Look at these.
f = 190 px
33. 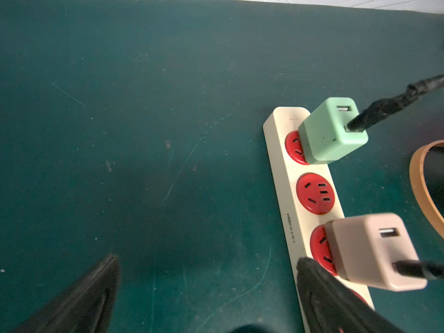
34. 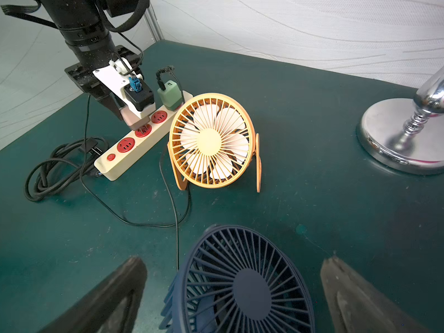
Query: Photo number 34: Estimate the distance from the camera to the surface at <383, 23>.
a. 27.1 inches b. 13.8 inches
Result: b
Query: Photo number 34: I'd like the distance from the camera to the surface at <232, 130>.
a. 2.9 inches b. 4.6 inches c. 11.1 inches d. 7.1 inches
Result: c
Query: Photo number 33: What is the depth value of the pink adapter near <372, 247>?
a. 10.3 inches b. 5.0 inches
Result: b
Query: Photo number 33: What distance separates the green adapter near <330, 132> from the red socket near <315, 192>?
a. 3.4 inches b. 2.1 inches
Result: b
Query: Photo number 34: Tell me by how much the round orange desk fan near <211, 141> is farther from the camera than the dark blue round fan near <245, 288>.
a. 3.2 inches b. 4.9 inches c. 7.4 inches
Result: b
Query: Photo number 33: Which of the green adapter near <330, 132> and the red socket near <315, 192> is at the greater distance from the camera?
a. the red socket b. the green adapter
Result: a
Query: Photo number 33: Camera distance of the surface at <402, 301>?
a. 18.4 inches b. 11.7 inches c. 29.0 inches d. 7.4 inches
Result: d
